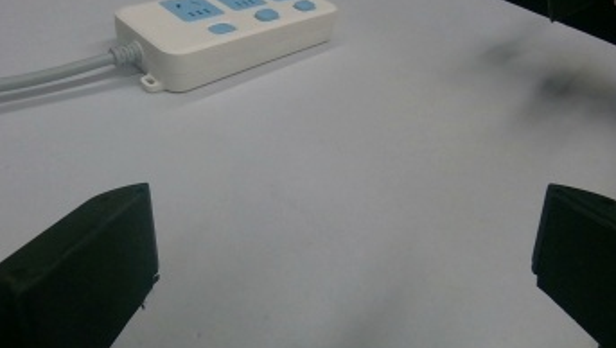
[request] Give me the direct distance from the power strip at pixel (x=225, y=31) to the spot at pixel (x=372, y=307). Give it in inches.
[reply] My estimate is 7.8 inches.
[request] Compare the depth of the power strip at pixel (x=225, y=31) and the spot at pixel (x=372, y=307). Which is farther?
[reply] The power strip at pixel (x=225, y=31), I'd say.
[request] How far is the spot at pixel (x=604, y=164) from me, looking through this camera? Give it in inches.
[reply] I'd estimate 11.5 inches.
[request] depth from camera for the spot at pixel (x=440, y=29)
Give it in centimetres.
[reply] The camera is 41.4 centimetres from the spot at pixel (x=440, y=29).
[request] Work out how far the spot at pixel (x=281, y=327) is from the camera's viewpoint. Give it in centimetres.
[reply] 16.0 centimetres or so.
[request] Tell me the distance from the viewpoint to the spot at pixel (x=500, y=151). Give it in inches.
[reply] The depth is 11.0 inches.
